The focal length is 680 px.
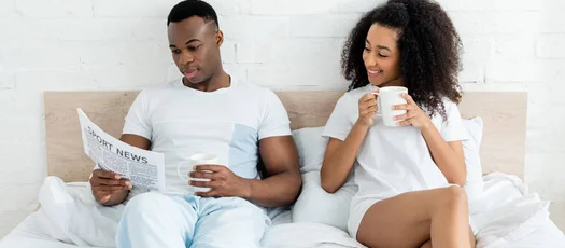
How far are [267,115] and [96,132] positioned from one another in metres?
0.54

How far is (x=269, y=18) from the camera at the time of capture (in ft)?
6.80

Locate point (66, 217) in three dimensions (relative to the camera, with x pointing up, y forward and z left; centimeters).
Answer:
(-24, 173, 55)

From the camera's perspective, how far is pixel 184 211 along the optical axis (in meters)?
1.64

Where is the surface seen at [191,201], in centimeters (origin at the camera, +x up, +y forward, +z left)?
(-20, 173, 23)

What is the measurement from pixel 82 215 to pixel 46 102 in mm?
536

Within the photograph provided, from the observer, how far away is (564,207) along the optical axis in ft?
7.20

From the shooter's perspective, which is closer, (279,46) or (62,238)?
(62,238)

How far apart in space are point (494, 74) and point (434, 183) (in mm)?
560

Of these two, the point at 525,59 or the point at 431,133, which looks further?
the point at 525,59

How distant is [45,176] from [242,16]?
0.83 m

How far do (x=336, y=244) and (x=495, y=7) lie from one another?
0.93 meters

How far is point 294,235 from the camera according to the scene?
167 centimetres

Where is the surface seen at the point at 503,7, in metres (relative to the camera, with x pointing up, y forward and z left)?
(0.35, 2.04, -0.67)

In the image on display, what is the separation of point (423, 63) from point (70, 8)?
3.55 ft

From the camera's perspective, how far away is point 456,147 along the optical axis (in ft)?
5.86

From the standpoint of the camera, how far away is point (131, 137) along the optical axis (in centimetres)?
192

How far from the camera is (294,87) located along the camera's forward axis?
6.98ft

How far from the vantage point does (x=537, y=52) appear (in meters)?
2.08

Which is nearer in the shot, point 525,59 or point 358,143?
point 358,143

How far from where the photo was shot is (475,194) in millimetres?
1852
